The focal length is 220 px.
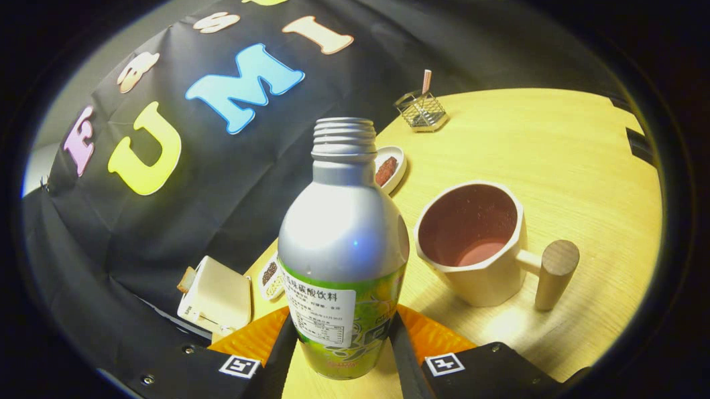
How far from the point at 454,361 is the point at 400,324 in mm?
51

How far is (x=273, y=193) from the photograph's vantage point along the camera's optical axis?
0.656m

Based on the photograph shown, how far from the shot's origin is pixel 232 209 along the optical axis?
1.995 feet

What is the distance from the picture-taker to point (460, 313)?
168mm

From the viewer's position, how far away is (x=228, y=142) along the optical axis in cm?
57.6

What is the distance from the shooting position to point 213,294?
32.5 cm

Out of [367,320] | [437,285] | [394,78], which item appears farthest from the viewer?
[394,78]

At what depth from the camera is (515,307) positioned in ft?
0.441

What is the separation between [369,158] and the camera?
90 millimetres

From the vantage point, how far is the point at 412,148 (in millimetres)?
488

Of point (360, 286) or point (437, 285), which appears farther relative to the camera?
point (437, 285)

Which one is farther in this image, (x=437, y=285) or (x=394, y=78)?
(x=394, y=78)

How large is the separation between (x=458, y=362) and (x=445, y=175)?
334 millimetres

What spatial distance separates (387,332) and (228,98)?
0.772 m

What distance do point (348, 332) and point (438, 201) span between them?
0.372 feet

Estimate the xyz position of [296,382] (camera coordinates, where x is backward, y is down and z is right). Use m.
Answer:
(-0.184, 0.279, -0.076)

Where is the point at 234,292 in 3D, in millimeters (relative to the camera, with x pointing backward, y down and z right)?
(-392, 230, -266)

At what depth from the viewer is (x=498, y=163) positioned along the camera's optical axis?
0.934ft

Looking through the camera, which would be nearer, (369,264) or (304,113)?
(369,264)

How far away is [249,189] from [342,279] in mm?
636

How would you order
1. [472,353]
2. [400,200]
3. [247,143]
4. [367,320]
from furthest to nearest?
1. [247,143]
2. [400,200]
3. [367,320]
4. [472,353]

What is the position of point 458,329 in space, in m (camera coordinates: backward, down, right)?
(-0.156, 0.136, 0.101)

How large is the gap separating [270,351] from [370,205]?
9.4 cm
